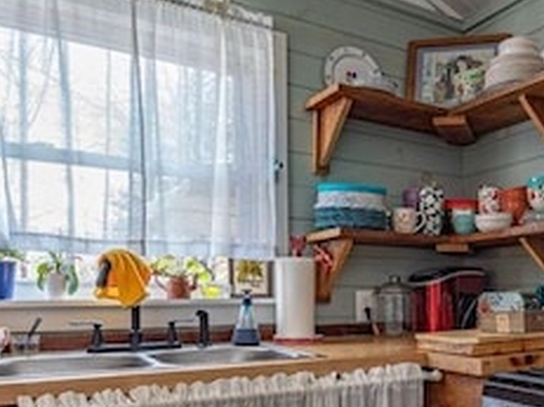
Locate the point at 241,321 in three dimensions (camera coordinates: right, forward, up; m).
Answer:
(-0.09, 2.23, -0.41)

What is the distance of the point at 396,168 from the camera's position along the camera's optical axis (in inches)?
103

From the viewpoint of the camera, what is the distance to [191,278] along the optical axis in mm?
2357

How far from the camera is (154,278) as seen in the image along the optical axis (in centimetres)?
231

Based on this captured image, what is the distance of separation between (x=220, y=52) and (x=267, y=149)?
349mm

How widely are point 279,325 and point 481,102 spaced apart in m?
1.09

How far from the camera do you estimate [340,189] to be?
234 centimetres

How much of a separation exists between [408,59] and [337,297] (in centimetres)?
104

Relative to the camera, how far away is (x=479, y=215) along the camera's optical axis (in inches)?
89.0

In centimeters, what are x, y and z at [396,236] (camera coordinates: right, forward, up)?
(47, 231, -12)

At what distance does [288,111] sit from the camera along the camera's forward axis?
2.50 meters

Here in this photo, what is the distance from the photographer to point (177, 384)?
58.9 inches

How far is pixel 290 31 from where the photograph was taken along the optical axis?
2.54 m

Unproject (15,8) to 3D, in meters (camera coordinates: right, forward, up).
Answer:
(-0.68, 2.21, 0.53)

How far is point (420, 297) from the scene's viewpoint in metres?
2.44

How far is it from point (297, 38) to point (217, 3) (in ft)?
1.01

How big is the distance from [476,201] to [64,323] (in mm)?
1511

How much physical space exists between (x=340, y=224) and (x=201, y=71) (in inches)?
27.0
